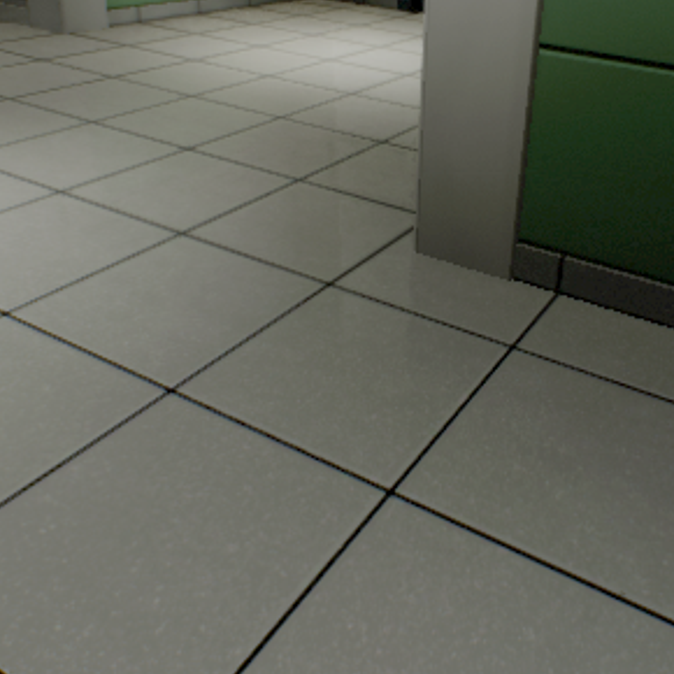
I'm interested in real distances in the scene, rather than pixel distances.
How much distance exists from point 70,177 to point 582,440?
72.3 inches

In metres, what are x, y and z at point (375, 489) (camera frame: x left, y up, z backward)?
(-0.07, -0.24, -1.32)

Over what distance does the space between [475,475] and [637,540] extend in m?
0.28

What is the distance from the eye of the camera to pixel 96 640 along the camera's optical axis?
113cm

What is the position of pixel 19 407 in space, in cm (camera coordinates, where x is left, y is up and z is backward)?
(56, -11, -154)

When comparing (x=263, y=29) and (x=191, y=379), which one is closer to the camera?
(x=191, y=379)

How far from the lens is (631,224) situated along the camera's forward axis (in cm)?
165

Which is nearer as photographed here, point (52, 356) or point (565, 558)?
point (565, 558)

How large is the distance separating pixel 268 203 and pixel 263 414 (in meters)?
1.00

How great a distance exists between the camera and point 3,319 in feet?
5.88

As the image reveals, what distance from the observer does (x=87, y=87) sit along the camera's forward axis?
3.40 m

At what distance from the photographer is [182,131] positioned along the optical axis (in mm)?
2895

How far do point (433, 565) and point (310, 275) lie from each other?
0.92 metres

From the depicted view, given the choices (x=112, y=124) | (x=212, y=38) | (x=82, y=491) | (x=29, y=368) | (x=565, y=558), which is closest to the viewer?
(x=565, y=558)

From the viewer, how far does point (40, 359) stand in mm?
1664

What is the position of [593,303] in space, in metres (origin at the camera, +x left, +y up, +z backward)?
(-0.64, 0.08, -1.79)

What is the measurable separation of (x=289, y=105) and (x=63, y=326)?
1.78 meters

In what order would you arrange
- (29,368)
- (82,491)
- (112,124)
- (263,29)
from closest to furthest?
(82,491) < (29,368) < (112,124) < (263,29)

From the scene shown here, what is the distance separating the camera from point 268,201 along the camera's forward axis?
233 centimetres

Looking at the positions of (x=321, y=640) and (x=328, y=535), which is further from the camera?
(x=328, y=535)

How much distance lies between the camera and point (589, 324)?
1.71m

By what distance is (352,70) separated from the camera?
12.4 ft

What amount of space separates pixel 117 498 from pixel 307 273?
0.78m
